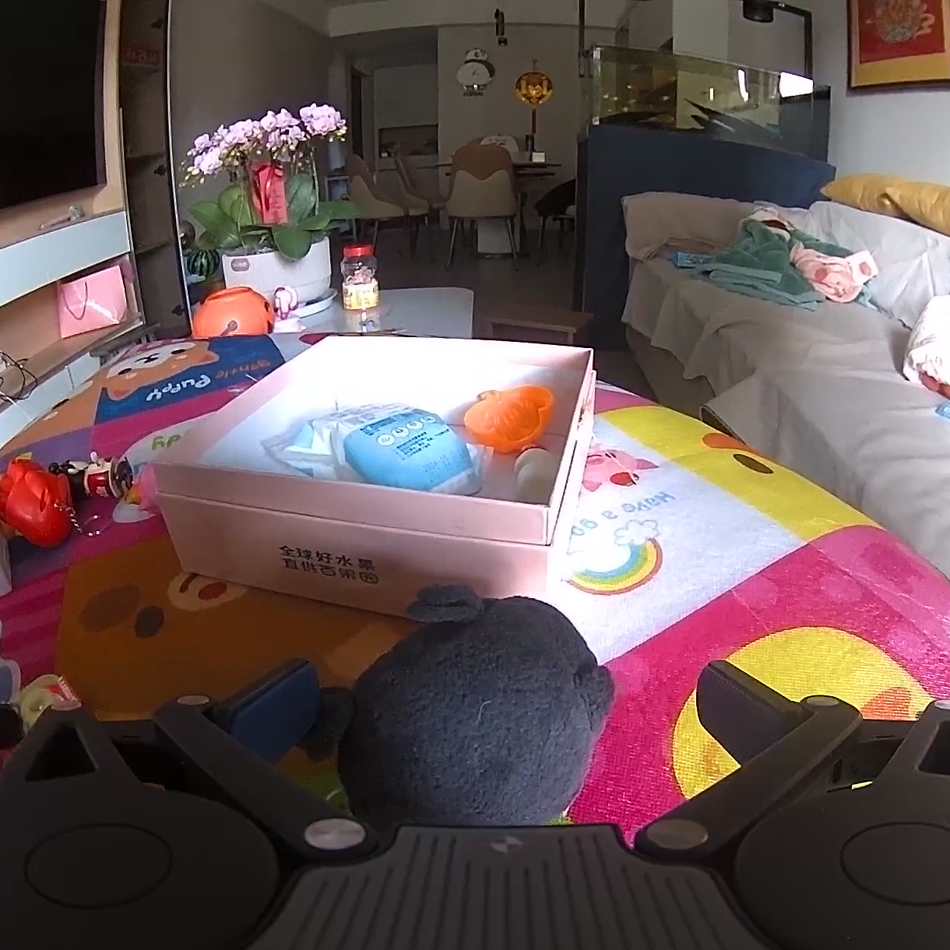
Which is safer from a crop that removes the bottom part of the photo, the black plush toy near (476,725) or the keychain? the keychain
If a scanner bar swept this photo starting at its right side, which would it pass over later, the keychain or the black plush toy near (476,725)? the keychain
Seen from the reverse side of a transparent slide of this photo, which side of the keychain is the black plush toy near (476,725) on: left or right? left
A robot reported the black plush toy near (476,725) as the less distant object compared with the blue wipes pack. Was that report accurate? yes
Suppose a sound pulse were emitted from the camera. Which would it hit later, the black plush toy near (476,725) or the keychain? the keychain
